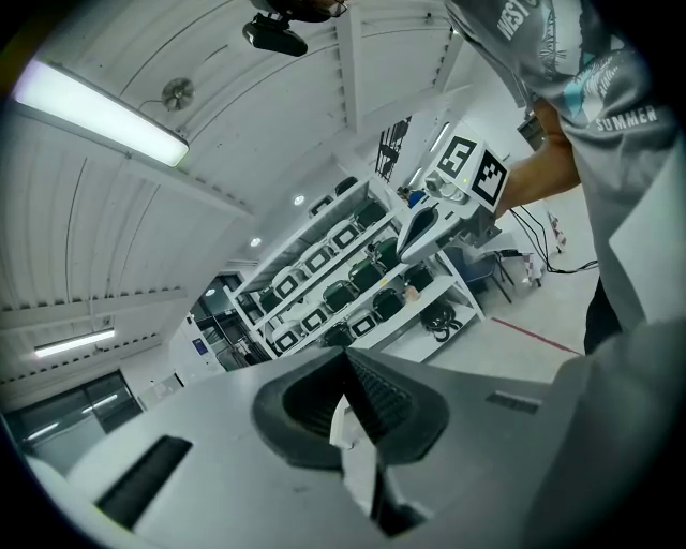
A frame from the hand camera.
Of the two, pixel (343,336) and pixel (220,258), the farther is pixel (220,258).
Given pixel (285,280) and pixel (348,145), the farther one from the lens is pixel (348,145).
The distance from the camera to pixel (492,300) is four feet.
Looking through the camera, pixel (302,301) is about seven feet away.
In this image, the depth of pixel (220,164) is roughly four feet.
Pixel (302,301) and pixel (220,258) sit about five feet from each other.
